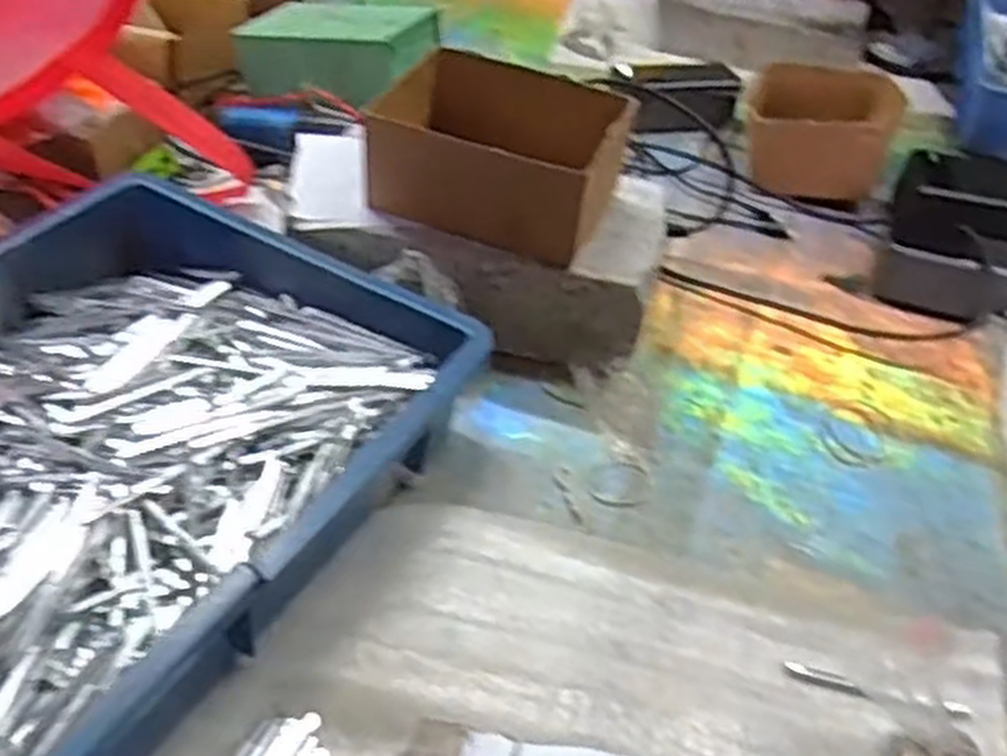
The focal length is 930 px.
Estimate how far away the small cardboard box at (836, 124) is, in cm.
87.7
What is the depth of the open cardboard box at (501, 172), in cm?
62.8
